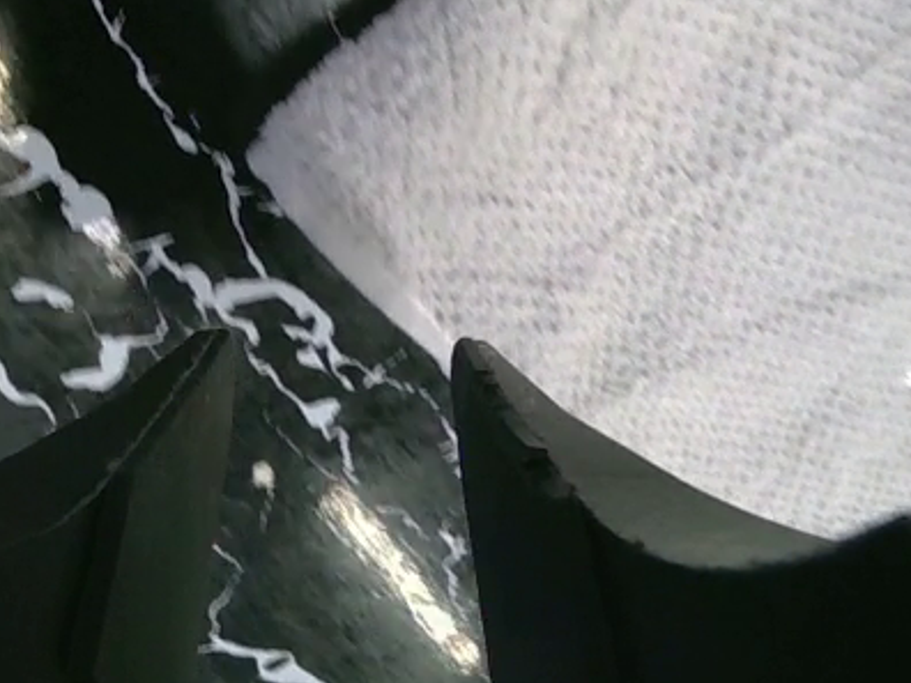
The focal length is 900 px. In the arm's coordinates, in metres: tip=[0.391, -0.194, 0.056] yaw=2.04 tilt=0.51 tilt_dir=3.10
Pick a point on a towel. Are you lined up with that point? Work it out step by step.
Towel: pixel (721, 141)
Going straight down, the gripper lands at: (292, 256)
Error right in the picture ~ 0.093 m
Error up in the picture ~ 0.020 m
Picture right, in the arm's axes = (cos(yaw), sin(yaw)) = (cos(2.04), sin(2.04)) = (-0.452, 0.892)
Picture up, in the arm's axes = (-sin(yaw), cos(yaw)) = (-0.892, -0.452)
Move = error right * picture right + error up * picture up = 0.093 * (-0.452, 0.892) + 0.020 * (-0.892, -0.452) = (-0.060, 0.074) m
Target = tip + move = (0.391, -0.194) + (-0.060, 0.074) = (0.331, -0.120) m
Length of the move = sqrt((-0.060)**2 + 0.074**2) = 0.095 m
Lined up (within 0.02 m)? 0.095 >= 0.02, so no
